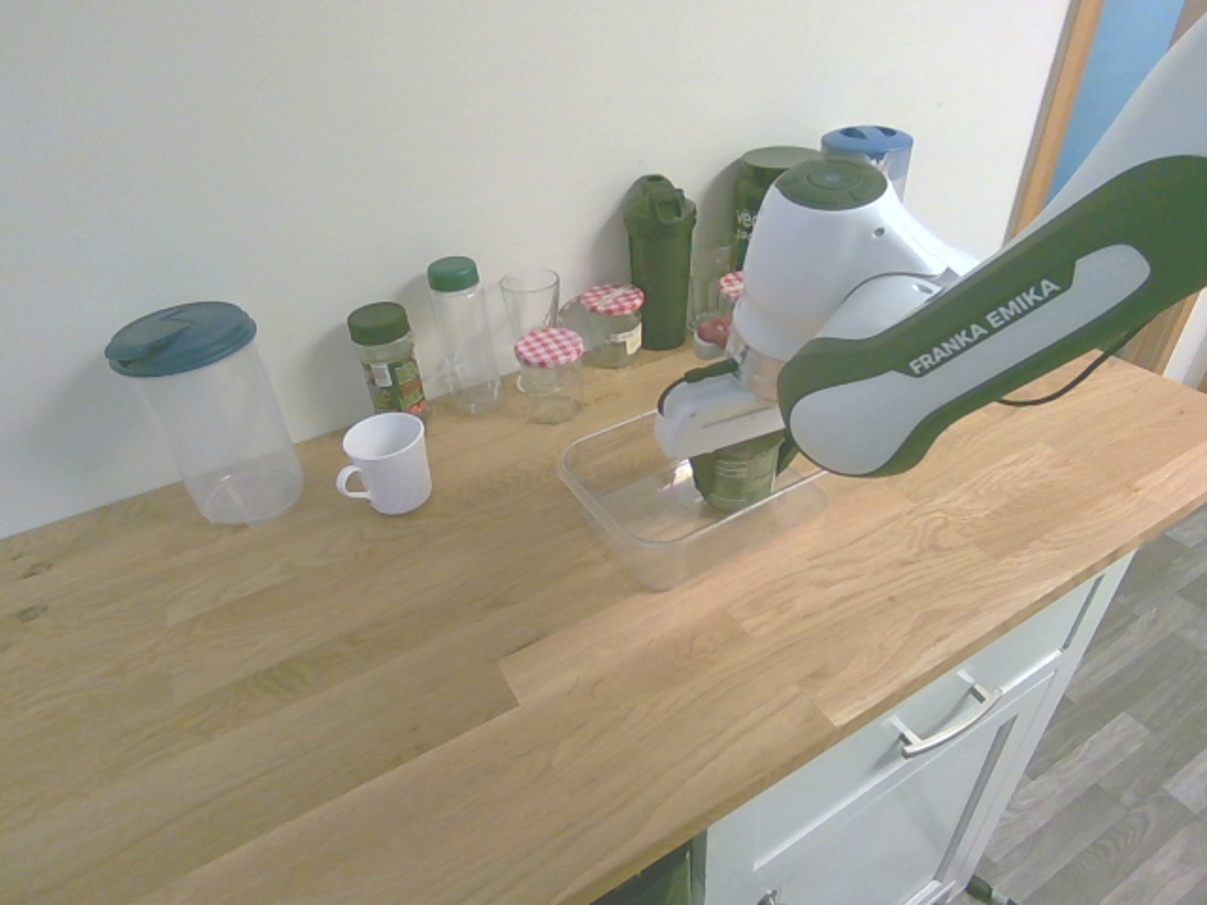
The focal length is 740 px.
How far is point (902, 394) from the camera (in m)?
0.408
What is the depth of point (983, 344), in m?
0.368
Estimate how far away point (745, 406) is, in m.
0.626
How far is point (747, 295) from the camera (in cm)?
54.1
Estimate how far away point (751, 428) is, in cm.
65.3
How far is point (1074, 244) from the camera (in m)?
0.322
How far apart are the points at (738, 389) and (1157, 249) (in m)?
0.321
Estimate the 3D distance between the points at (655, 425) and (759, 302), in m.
0.158
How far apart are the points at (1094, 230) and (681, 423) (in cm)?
33.3
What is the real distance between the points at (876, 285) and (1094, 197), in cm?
16.7
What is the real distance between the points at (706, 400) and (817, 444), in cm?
15.4
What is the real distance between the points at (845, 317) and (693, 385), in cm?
15.7
